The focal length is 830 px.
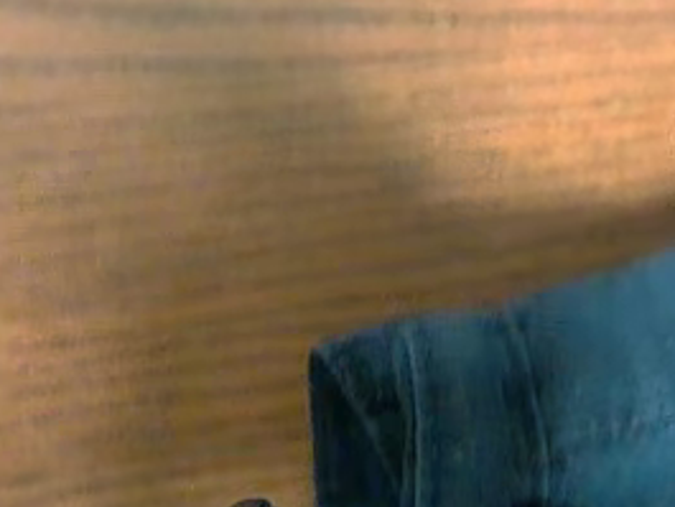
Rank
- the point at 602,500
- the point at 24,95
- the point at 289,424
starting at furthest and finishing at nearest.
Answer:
the point at 24,95, the point at 289,424, the point at 602,500

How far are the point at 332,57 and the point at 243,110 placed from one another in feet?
0.085

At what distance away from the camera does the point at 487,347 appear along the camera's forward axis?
0.165m

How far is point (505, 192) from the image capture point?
0.643 ft

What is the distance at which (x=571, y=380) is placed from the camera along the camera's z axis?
0.529ft

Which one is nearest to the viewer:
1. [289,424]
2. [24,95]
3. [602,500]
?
[602,500]

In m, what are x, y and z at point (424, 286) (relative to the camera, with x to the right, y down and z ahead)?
(0.020, 0.008, 0.189)

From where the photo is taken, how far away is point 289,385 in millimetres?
182

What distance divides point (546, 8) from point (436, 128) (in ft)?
0.157

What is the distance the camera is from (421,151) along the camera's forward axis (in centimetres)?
19.9

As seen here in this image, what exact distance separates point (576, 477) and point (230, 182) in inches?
3.96

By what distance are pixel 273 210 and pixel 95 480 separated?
0.067 metres

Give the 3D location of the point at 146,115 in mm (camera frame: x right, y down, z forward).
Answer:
(-42, -32, 202)

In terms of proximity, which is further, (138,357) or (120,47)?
(120,47)

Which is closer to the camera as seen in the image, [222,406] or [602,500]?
[602,500]

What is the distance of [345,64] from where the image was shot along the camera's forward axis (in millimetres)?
207

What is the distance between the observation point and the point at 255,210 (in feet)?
0.639

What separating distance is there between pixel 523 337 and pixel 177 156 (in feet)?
0.294

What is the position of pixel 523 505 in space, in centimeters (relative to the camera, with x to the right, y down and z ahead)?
(3.6, 4.9, 15.7)

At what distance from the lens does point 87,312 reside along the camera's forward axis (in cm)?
18.7

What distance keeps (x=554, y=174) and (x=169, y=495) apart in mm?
111

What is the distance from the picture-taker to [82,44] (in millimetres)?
208
